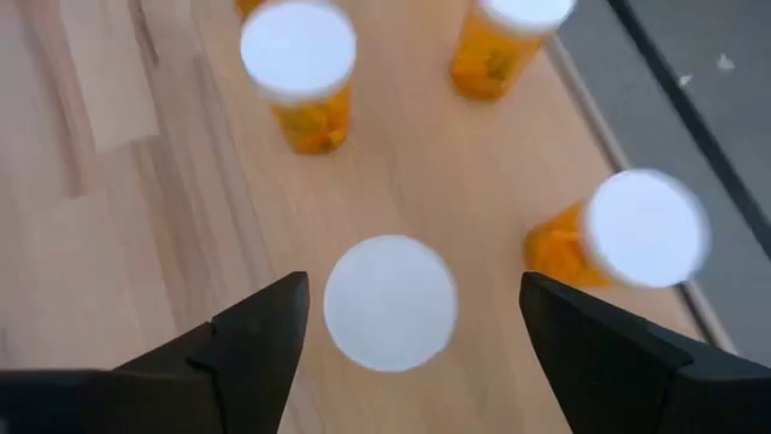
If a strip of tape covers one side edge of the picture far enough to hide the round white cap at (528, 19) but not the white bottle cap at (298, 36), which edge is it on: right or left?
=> right
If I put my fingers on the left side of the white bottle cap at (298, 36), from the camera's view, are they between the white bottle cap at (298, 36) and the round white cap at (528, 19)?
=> no
